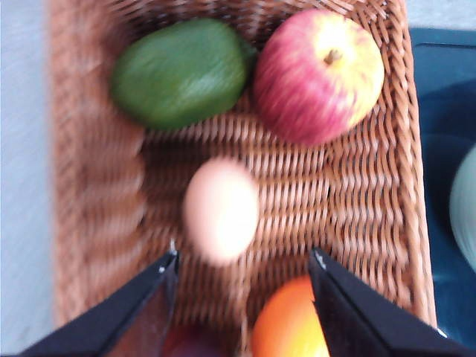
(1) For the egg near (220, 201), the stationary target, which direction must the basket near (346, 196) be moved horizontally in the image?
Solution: left
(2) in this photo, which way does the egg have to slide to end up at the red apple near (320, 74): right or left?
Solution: right
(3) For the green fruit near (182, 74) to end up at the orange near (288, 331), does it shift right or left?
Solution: right
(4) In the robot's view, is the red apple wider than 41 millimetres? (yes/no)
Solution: yes
